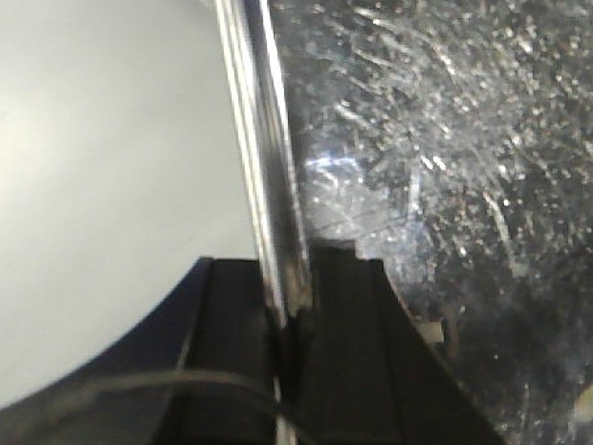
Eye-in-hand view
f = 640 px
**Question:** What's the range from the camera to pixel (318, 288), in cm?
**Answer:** 10.7 centimetres.

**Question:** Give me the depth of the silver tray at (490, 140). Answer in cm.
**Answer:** 16.0 centimetres.

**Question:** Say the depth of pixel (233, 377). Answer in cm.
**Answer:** 8.9 centimetres.

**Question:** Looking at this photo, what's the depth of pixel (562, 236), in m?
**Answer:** 0.165 metres.

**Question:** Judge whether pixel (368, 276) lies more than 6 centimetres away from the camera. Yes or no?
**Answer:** Yes.

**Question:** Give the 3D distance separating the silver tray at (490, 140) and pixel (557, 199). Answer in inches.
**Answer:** 0.9 inches.

